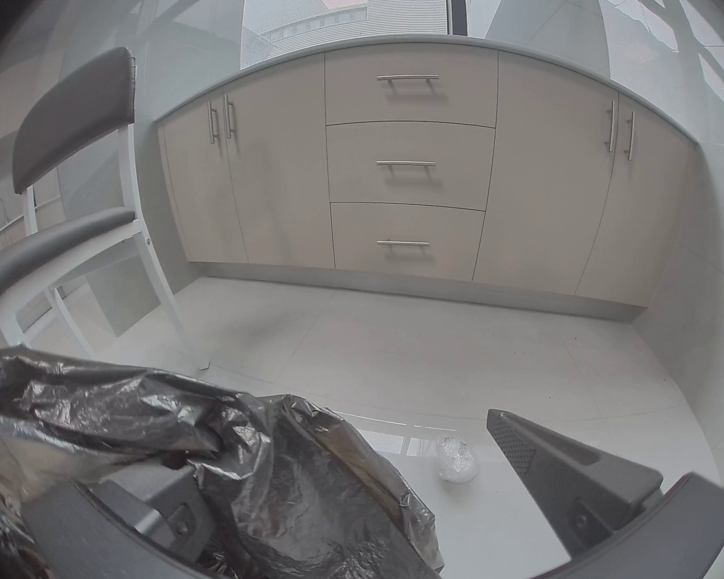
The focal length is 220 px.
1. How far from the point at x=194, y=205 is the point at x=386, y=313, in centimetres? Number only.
88.6
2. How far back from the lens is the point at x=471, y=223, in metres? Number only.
0.576
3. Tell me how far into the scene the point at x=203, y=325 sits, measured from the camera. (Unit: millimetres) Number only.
693
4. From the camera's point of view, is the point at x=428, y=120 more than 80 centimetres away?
No.
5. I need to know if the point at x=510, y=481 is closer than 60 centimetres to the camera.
Yes.
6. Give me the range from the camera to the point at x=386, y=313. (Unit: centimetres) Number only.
72.3
